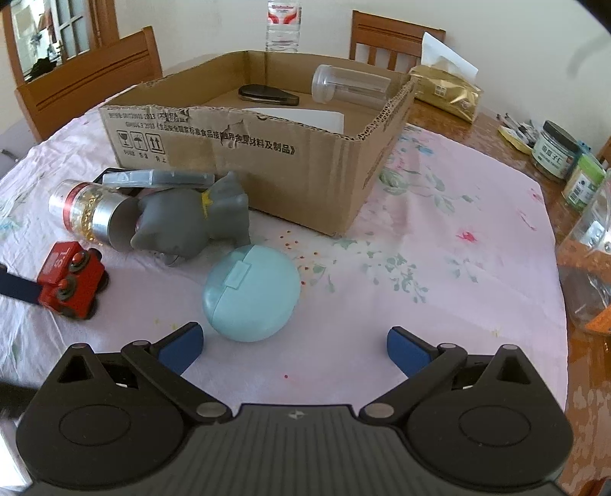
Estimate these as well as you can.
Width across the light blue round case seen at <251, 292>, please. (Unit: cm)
4.9

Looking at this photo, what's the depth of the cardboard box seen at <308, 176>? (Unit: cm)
15.8

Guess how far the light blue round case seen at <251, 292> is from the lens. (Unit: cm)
14.2

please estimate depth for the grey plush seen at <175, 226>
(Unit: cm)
15.0

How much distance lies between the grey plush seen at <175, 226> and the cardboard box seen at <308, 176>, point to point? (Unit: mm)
81

